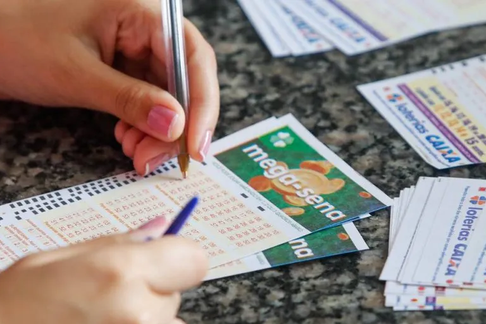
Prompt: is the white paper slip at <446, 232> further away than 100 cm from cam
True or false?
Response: false

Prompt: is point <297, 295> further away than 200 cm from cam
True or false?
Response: false

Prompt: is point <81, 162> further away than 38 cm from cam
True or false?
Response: true

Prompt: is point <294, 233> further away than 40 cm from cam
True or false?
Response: true

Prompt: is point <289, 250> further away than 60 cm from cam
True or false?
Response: true

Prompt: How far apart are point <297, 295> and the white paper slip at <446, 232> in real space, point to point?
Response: About 106 mm apart.

